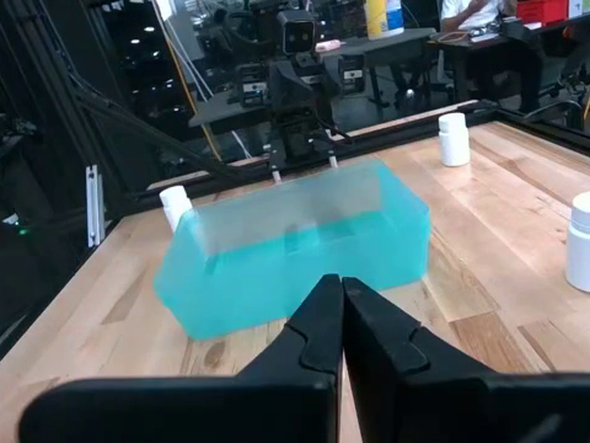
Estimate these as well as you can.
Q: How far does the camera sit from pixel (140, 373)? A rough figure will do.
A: 35 cm.
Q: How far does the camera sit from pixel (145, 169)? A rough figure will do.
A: 80 cm.
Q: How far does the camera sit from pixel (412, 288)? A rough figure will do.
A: 36 cm.
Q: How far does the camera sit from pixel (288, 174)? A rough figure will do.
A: 73 cm.
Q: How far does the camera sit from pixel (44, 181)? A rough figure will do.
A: 78 cm.
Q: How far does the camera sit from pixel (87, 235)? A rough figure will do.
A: 69 cm.
